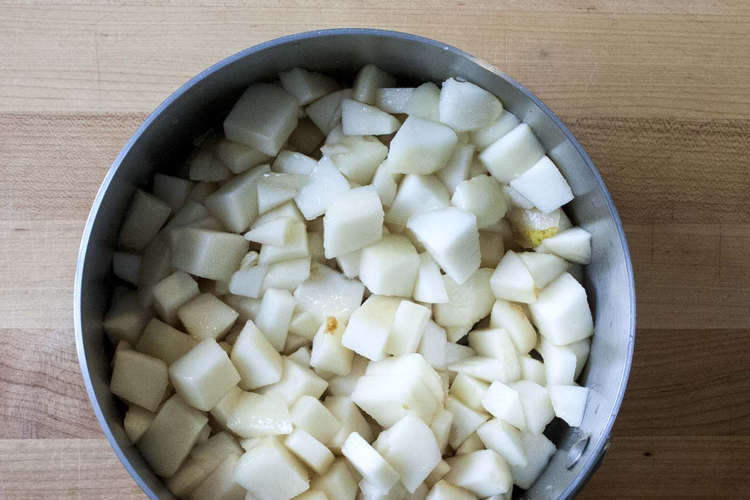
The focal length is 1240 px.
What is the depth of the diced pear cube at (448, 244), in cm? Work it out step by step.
Edge pixels: (413, 215), (466, 280)
Physical size ≈ 3.3 cm
Size in the image = √((466 - 413)² + (280 - 215)²) = 84 px
Distance from the camera = focal length · physical size / size in the image = 1240 · 3.3 / 84 = 48.7 cm
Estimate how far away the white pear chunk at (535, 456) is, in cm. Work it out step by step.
Edge pixels: (539, 434), (525, 489)
Physical size ≈ 2.3 cm
Size in the image = √((539 - 525)² + (489 - 434)²) = 57 px
Distance from the camera = focal length · physical size / size in the image = 1240 · 2.3 / 57 = 50.0 cm
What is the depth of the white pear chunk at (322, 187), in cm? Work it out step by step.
Edge pixels: (298, 207), (338, 170)
Physical size ≈ 2.2 cm
Size in the image = √((338 - 298)² + (207 - 170)²) = 54 px
Distance from the camera = focal length · physical size / size in the image = 1240 · 2.2 / 54 = 50.5 cm
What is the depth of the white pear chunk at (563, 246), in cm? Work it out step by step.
Edge pixels: (538, 246), (589, 261)
Physical size ≈ 2.2 cm
Size in the image = √((589 - 538)² + (261 - 246)²) = 53 px
Distance from the camera = focal length · physical size / size in the image = 1240 · 2.2 / 53 = 51.5 cm
